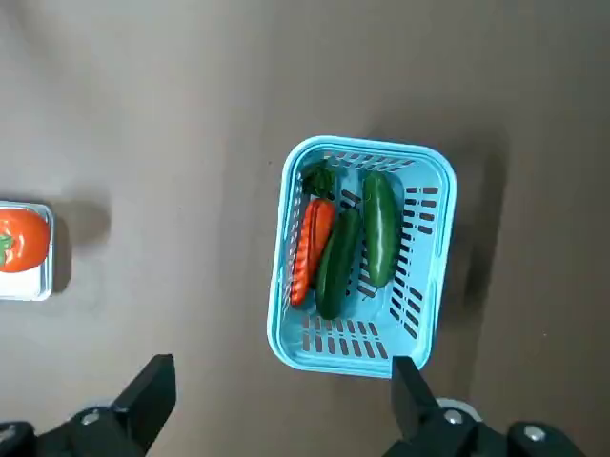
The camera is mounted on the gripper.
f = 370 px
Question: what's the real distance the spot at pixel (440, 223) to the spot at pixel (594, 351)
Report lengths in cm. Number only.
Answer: 41.7

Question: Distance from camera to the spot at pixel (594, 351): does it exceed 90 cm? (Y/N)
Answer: N.

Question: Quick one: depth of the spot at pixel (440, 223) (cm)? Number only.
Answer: 43.3

